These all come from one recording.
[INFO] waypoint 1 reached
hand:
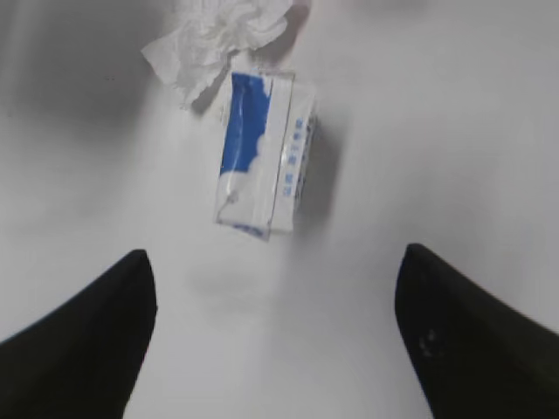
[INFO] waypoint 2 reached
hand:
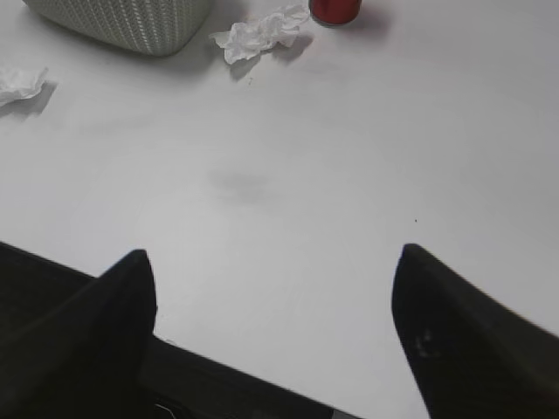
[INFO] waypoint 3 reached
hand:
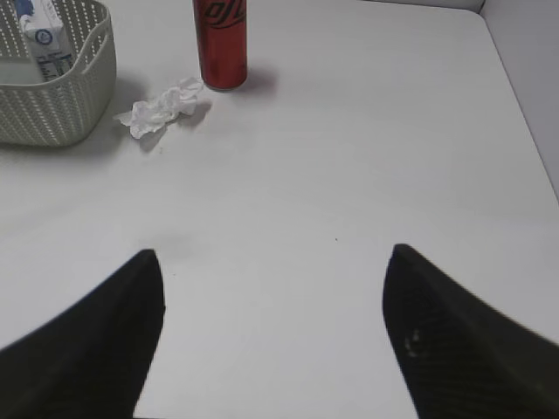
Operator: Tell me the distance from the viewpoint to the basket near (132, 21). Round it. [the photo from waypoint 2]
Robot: 37cm
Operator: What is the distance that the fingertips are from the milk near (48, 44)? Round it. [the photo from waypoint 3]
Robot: 41cm
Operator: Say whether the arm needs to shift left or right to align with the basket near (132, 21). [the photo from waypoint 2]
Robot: left
